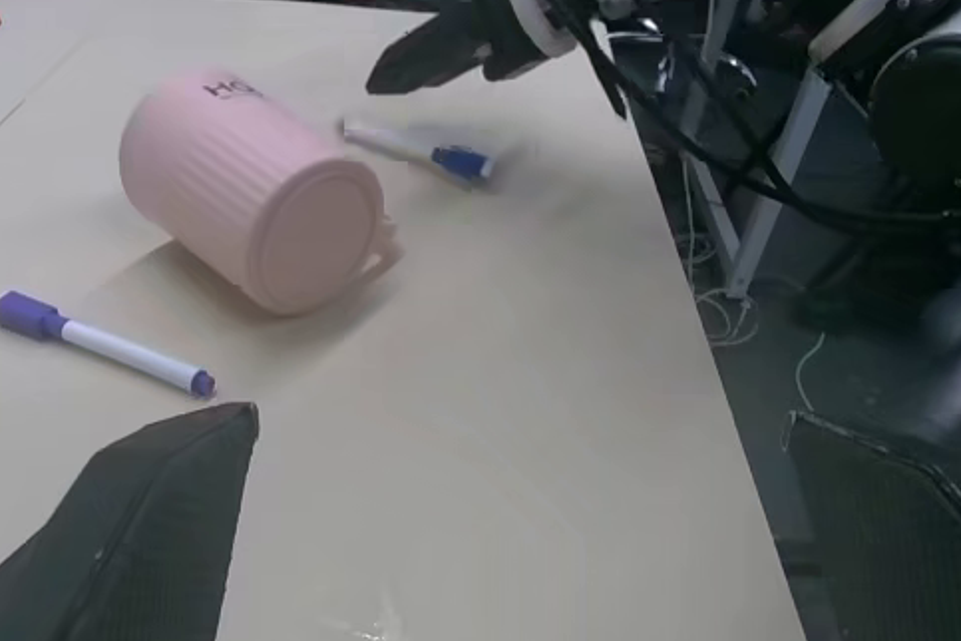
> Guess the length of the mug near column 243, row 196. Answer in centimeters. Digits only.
11.6
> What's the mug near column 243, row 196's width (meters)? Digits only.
0.071
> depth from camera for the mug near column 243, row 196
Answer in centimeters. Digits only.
29.9
